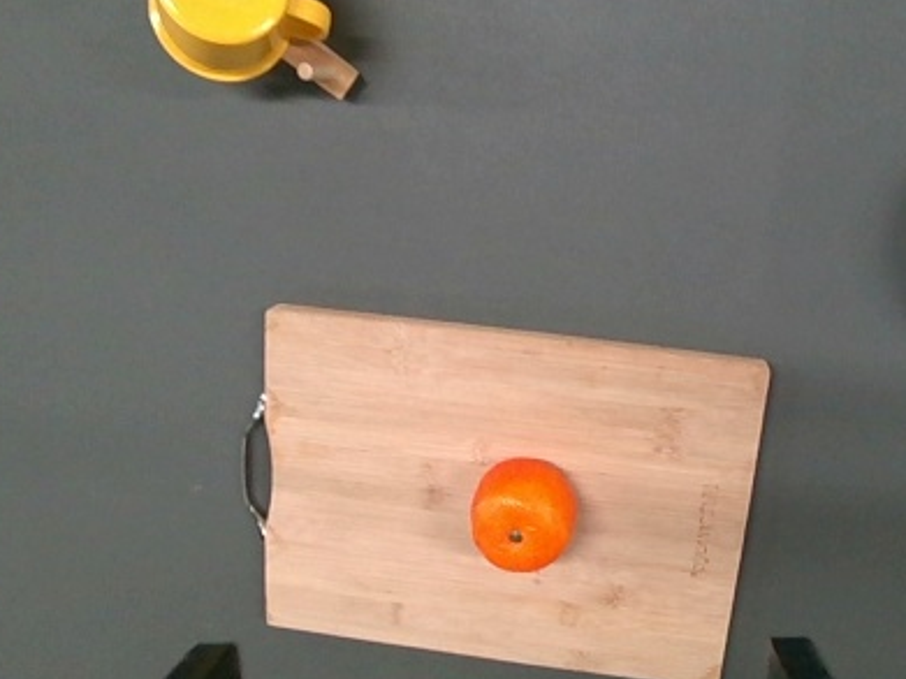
What's the actual width across the wooden cutting board at column 390, row 413 (centimeters)? No need to be exact.
Answer: 33
Wider than 3 cm? I mean the orange at column 524, row 506.
Answer: Yes.
How far apart, point to point, are the wooden cutting board at column 390, row 413 and the orange at column 524, row 506 (centimeters)? No need to be exact.
Answer: 12
